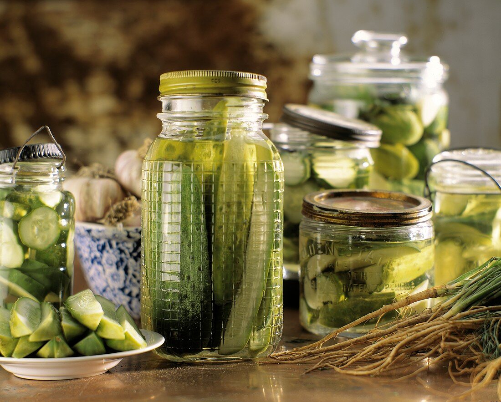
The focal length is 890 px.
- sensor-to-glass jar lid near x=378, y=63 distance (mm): 966
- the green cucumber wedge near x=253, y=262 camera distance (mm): 679
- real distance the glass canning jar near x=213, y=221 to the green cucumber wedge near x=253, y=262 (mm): 45
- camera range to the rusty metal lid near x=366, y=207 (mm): 758
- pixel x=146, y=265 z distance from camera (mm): 698
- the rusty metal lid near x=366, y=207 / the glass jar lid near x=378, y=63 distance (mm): 263
